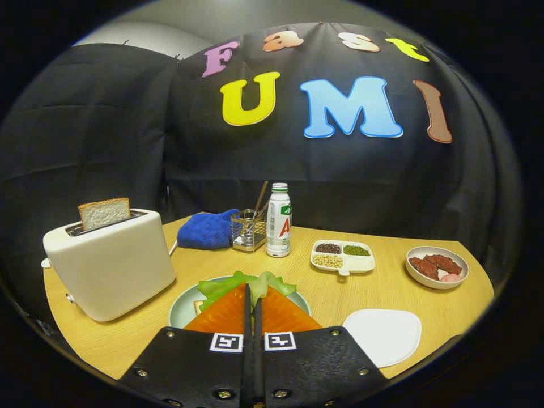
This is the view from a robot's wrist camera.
When you look at this photo, can you tell me which of the two, pixel <187, 80> or pixel <140, 302>, is positioned farther away from the camera that took it?
Answer: Pixel <187, 80>.
Which object, pixel <115, 145> or the worktop seen at <140, 325>, has more distance to the camera?
Answer: Pixel <115, 145>.
Determine whether the pale green plate seen at <182, 308> is positioned farther from the camera than pixel <315, 219>. Write 1 for yes and 0 for no.
Answer: 0
Identify whichever of pixel <228, 264> and pixel <209, 83> lies farther from the camera.
Answer: Pixel <209, 83>.
Is the separation between pixel <141, 317> and the camera under 16 inches? Write 1 for yes and 0 for no.
Answer: 1
How far is it from the pale green plate seen at <182, 308> over to the worktop seen at <140, 325> in inches?
Answer: 3.5 inches.
